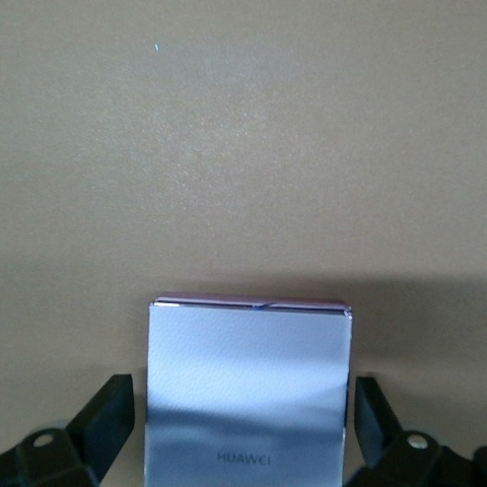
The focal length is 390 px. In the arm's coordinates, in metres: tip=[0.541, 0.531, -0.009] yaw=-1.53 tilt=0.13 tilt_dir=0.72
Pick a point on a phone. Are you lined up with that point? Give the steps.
Phone: pixel (247, 390)
Where the gripper would land: (248, 387)
Gap right in the image ~ 0.003 m
Gap up in the image ~ 0.010 m
Image right, in the arm's axes = (cos(yaw), sin(yaw)) = (cos(-1.53), sin(-1.53)) = (0.041, -0.999)
Image up, in the arm's axes = (-sin(yaw), cos(yaw)) = (0.999, 0.041)
Move = gap right * image right + gap up * image up = 0.003 * (0.041, -0.999) + 0.010 * (0.999, 0.041) = (0.010, -0.003) m
Target = tip + move = (0.541, 0.531) + (0.010, -0.003) = (0.551, 0.528) m
Length of the move = sqrt(0.010**2 + (-0.003)**2) = 0.010 m
Lined up (within 0.02 m)? 0.010 < 0.02, so yes
